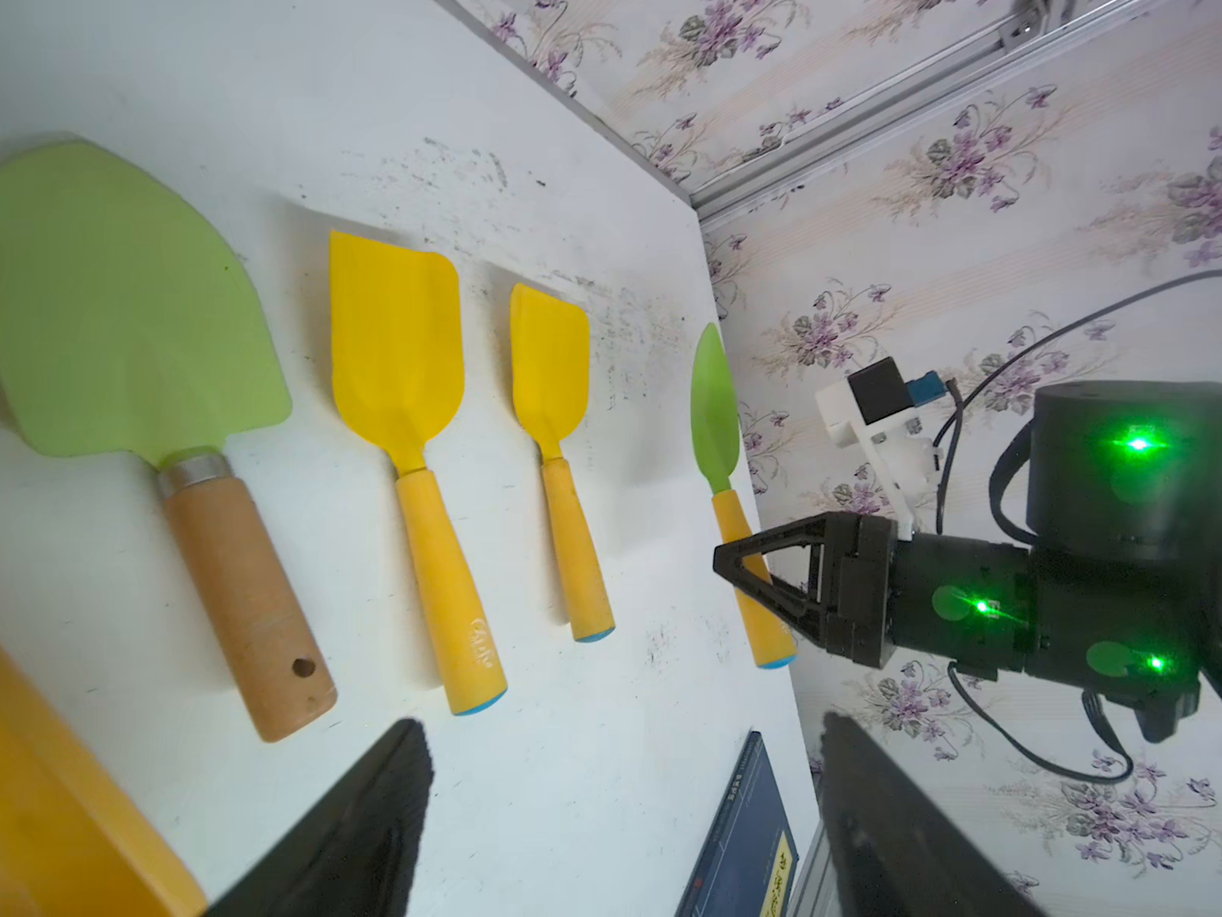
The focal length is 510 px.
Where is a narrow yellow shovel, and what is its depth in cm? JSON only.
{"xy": [551, 326], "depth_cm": 32.8}
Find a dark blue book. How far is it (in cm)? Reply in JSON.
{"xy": [739, 883], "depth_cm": 40.9}
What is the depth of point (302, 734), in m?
0.19
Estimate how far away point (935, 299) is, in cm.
60.9
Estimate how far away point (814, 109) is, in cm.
60.0
